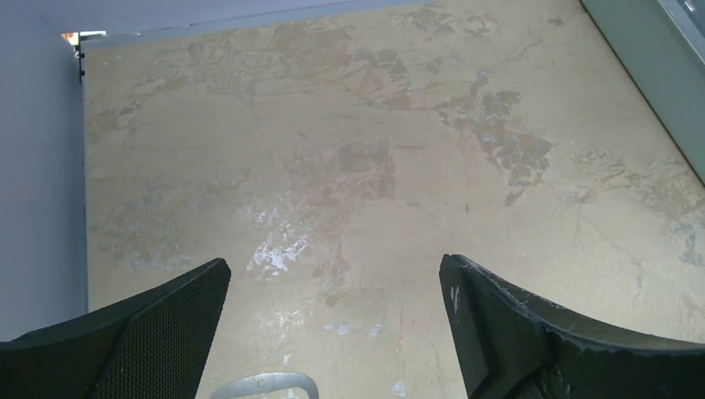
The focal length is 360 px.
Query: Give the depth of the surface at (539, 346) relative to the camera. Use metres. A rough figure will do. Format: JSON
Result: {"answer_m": 0.07}
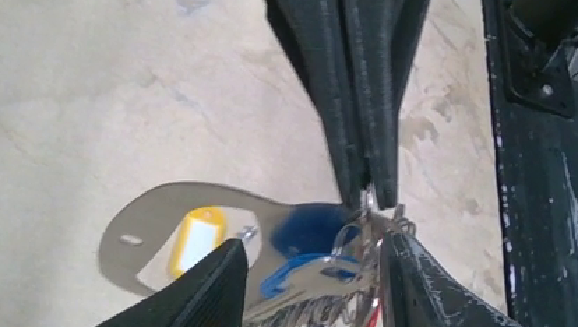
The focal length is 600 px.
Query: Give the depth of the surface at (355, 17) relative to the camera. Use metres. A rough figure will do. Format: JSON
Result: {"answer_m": 0.13}
